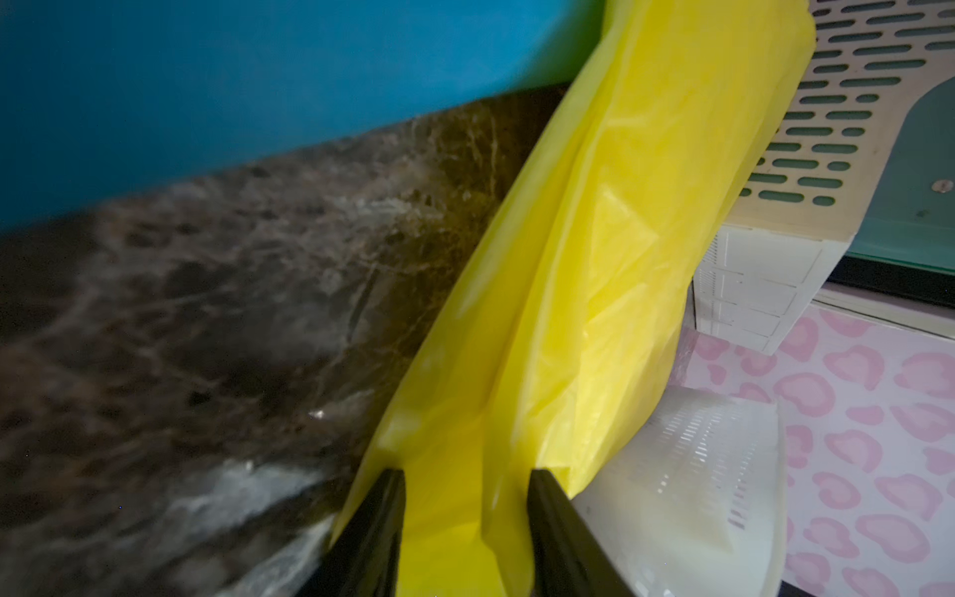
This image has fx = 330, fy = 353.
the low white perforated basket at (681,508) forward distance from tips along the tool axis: 75 millimetres
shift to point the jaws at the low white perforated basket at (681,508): right by 141 millimetres, down by 128 millimetres
